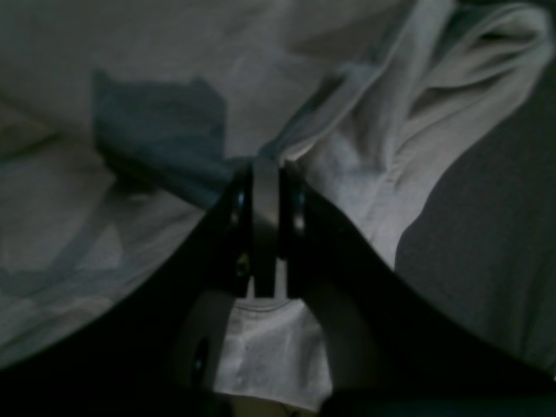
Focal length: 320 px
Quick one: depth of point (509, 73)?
14.9 cm
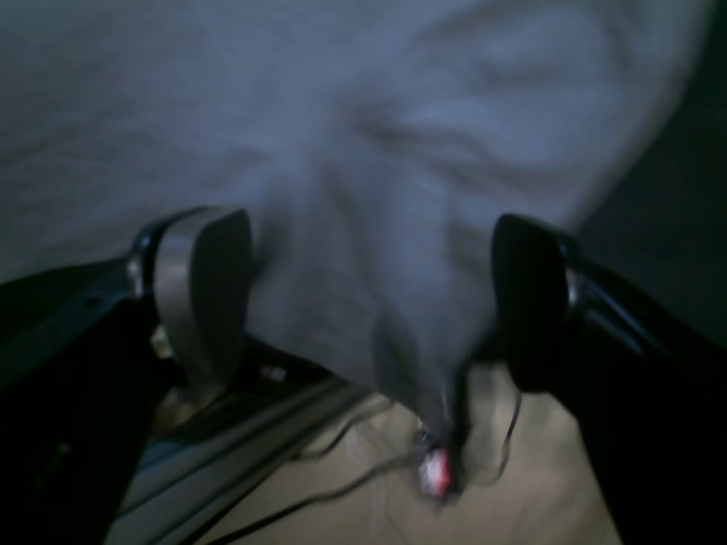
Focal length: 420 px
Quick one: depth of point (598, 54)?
17.0 cm
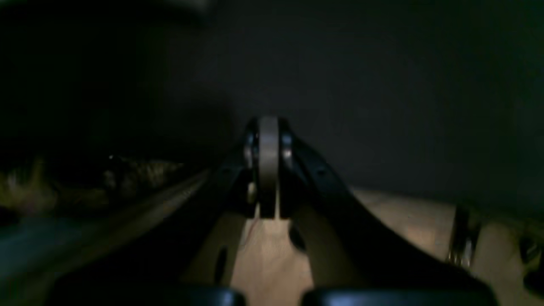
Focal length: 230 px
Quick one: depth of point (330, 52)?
17.4 cm
